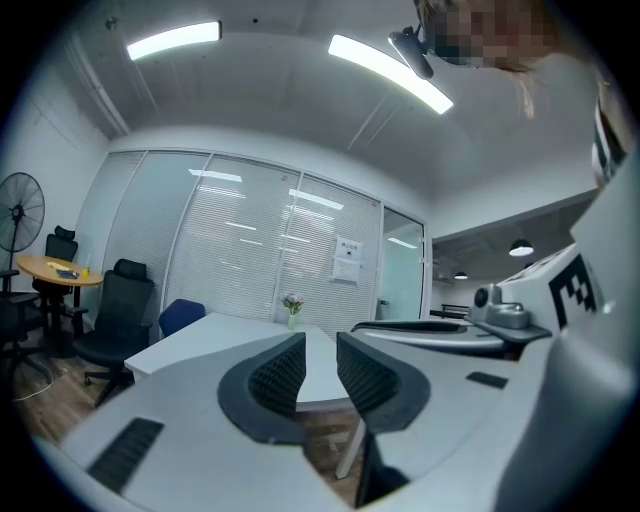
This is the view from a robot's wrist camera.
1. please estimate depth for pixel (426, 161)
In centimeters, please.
212.0 cm
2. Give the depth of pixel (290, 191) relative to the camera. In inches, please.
60.9 in
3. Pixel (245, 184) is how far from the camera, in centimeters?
140.5 cm
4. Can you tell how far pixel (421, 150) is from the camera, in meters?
1.963 m
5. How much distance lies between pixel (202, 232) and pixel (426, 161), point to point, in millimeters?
3518 mm
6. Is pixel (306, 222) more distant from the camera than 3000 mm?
no
